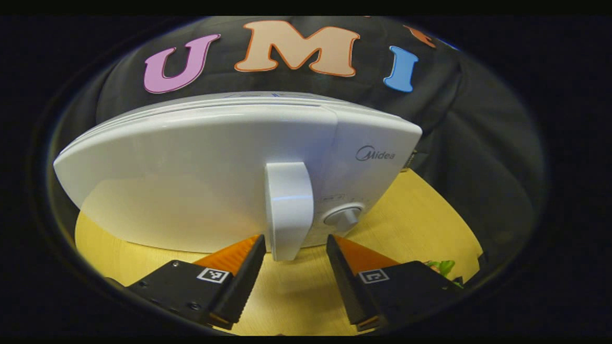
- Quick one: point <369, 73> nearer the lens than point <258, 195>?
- No.
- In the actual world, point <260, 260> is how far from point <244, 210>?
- 2.0in.
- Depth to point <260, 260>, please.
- 4.6in.
